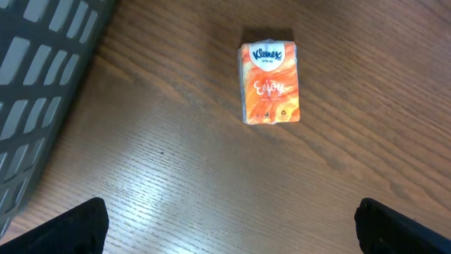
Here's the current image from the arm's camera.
(1) How far is the crinkled packet at column 268, row 57 beyond where the jaws currently end, along the gripper axis?
Solution: 0.164 metres.
(2) The gripper needs to line up with the crinkled packet at column 268, row 57; what side-to-side move does that take?
Solution: Right 0.036 metres.
